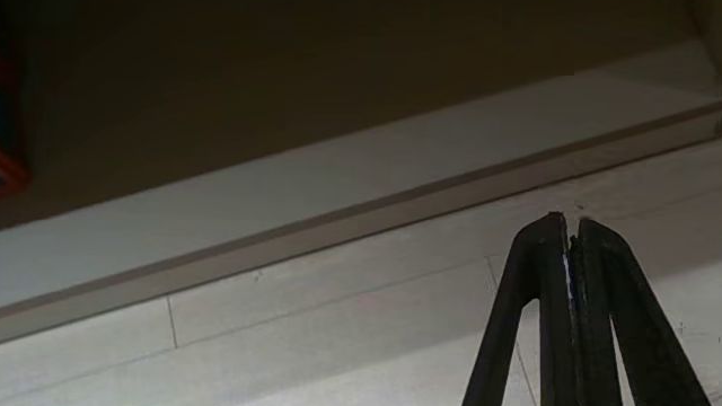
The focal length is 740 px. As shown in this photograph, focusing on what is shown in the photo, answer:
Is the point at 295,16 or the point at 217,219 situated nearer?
the point at 217,219

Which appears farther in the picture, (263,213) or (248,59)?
(248,59)

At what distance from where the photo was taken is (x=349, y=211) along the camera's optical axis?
67.0 cm

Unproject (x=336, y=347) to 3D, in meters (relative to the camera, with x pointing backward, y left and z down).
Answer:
(-0.688, 0.020, 0.134)

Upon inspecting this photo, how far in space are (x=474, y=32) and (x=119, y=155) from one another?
0.347 m

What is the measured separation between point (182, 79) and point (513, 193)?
1.087ft

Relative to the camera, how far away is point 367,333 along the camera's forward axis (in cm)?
68.8

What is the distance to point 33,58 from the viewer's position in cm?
78.7

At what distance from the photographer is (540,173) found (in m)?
0.684

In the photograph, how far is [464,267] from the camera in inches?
27.46

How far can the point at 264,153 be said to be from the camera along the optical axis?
0.701 metres

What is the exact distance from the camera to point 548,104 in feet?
2.198

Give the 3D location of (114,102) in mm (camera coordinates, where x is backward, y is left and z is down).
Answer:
(-750, 222, -92)

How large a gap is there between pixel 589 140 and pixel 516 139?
2.64 inches

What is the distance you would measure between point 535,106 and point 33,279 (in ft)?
1.528

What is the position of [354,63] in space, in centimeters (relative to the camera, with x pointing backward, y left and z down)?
(-72.3, 0.1, -13.1)

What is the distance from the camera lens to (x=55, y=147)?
0.741 m

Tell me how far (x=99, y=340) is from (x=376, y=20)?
39.9 cm

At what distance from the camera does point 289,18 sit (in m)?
0.756

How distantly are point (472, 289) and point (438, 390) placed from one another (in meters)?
0.101

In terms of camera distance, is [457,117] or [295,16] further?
[295,16]
